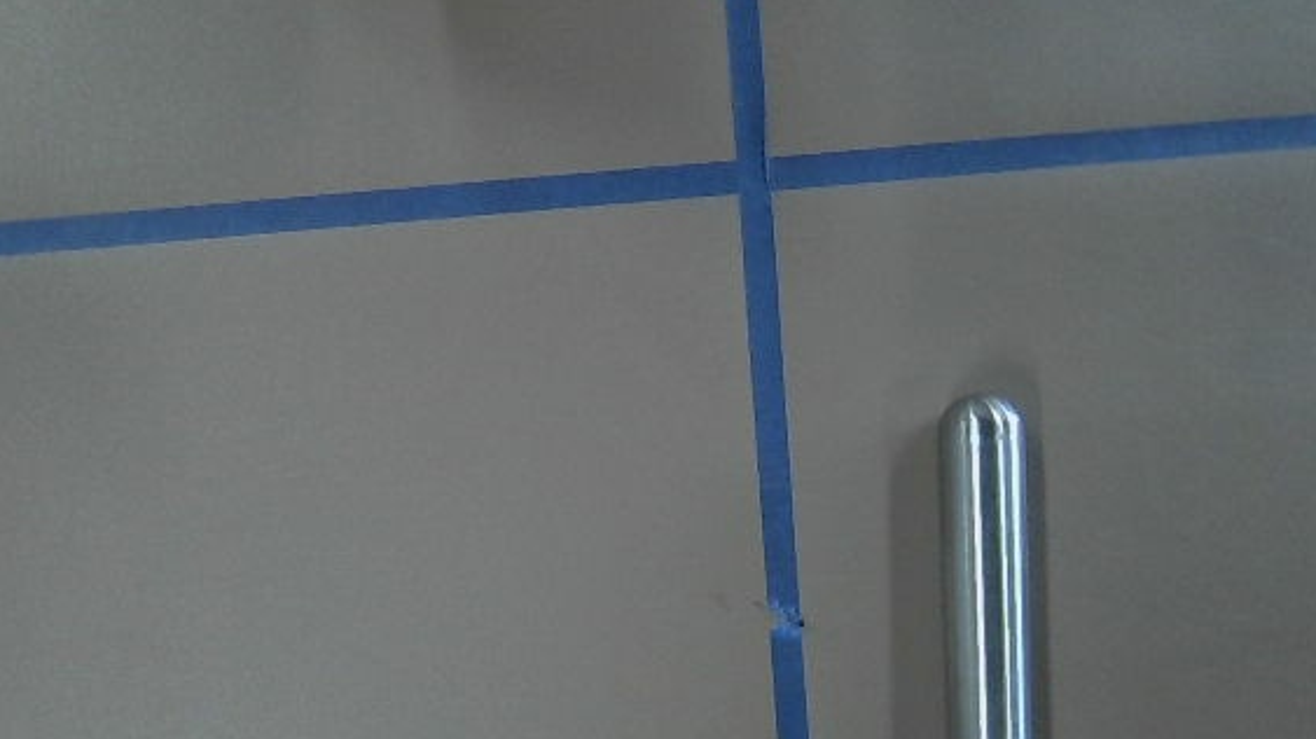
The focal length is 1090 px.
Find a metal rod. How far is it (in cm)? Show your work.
Position in the image: (985, 595)
Endpoints: (951, 688), (1030, 686)
Size in pixels = sqrt((1030 - 951)^2 + (688 - 686)^2) = 79 px
True size: about 2.3 cm
Distance = focal length * true size / size in pixels = 1090 * 2.3 / 79 = 31.7 cm
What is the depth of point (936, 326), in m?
0.330
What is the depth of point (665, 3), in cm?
32.0
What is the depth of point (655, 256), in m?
0.327
